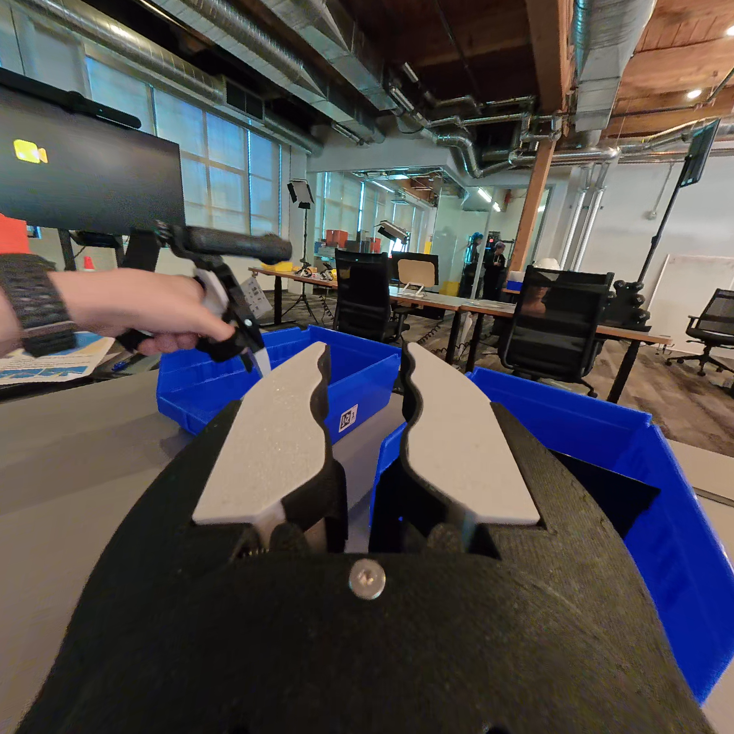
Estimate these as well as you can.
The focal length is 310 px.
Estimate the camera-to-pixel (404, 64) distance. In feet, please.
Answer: 11.5ft
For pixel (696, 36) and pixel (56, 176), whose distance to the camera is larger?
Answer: pixel (696, 36)
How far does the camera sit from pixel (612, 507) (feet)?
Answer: 1.0ft
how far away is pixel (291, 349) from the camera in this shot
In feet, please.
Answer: 1.9ft
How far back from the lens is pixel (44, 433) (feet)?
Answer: 1.2ft
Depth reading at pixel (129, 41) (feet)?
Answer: 10.6ft
